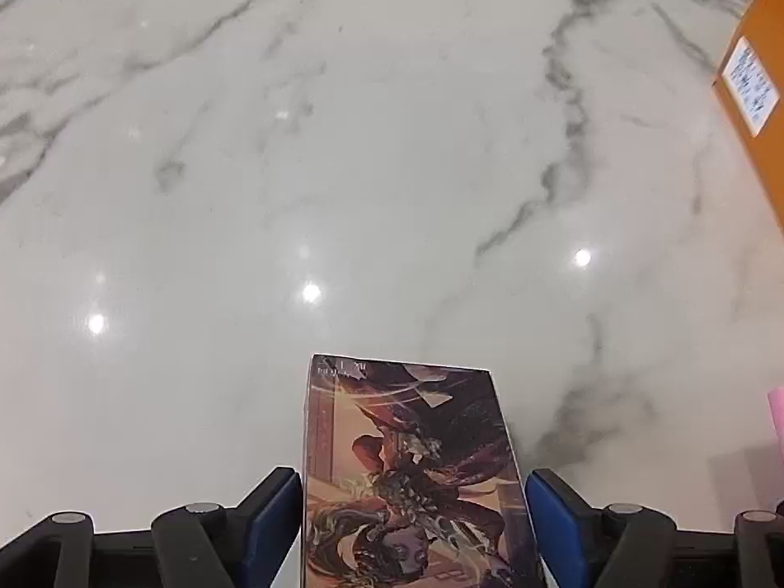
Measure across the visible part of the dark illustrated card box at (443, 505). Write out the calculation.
True span ~ 5.1 cm
Opposite edges: (305, 502), (527, 507)
Span in the image = sqrt((527 - 305)**2 + (507 - 502)**2) = 222 px
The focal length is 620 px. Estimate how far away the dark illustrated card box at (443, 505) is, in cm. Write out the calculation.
Depth = focal length * true span / span in the image = 620 * 5.1 / 222 = 14.2 cm
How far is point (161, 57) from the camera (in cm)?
32.5
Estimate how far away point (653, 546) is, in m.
0.086
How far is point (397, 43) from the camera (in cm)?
35.1
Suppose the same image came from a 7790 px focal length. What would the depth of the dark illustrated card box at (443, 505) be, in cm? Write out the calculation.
Depth = focal length * true span / span in the image = 7790 * 5.1 / 222 = 179.0 cm
